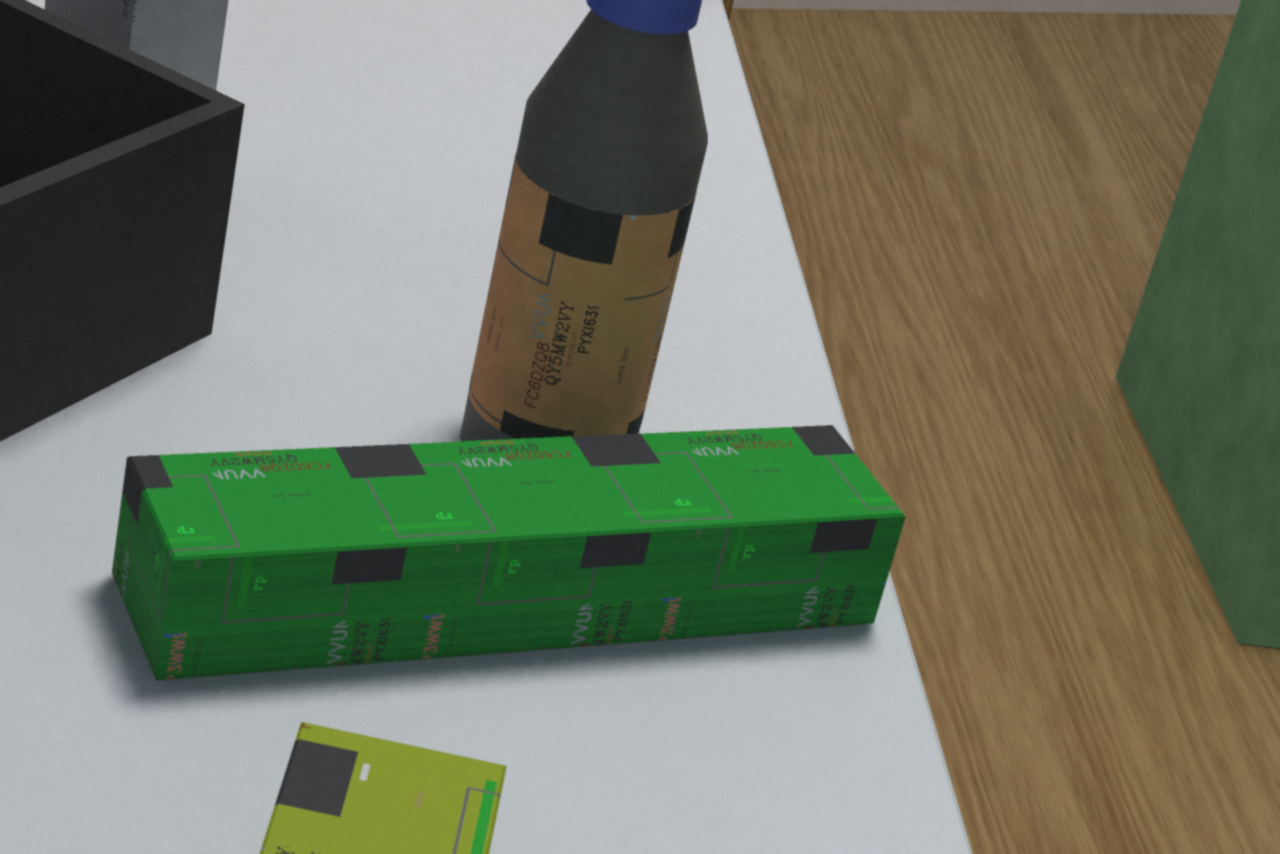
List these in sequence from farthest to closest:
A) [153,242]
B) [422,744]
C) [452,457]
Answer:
1. [153,242]
2. [452,457]
3. [422,744]

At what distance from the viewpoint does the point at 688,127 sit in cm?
74.8

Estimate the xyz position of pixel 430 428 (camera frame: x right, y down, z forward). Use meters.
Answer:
(-0.060, 0.000, 0.811)

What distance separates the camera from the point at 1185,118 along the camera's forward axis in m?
3.636

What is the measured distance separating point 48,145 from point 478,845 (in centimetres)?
32.2

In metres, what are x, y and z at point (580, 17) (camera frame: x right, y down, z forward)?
(-0.023, -0.158, 1.091)

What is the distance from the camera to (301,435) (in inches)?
31.23

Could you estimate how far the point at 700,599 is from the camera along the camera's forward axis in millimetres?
739

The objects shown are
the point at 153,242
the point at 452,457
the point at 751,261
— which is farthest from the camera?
the point at 751,261

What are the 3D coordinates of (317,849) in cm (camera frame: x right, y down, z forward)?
(-6.6, 8.7, 58.2)

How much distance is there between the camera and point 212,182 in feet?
2.612

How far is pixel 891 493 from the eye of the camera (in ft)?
8.797

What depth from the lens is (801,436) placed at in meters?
0.775

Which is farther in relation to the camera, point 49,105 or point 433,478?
point 49,105

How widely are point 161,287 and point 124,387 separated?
30 mm

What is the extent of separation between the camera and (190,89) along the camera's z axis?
2.606ft

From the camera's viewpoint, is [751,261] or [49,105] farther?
[751,261]

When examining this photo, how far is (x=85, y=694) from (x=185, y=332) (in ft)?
0.555

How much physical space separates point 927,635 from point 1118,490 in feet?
1.249

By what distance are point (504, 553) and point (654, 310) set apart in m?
0.101

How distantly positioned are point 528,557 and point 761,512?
0.067 metres

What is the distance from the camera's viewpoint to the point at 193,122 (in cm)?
77.7
